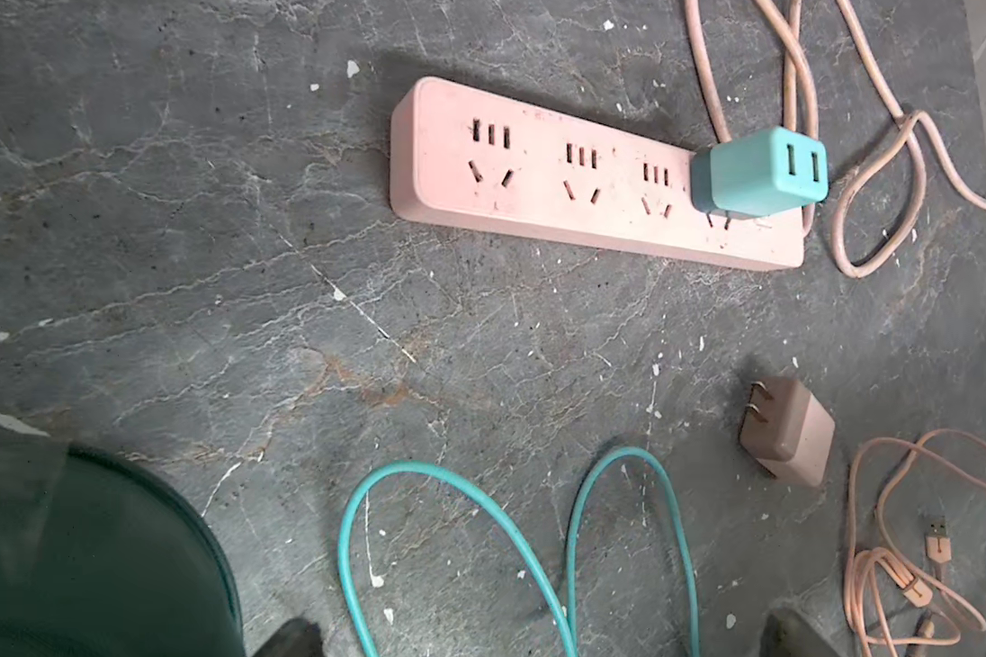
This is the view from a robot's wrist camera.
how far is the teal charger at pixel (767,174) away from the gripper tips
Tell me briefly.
Approximately 20.5 cm.
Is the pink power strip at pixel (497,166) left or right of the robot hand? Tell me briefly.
From what I can see, left.
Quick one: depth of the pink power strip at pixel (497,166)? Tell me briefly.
Depth: 22.0 cm.
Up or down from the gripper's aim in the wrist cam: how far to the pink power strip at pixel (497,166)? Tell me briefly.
Jog 3.3 cm up.
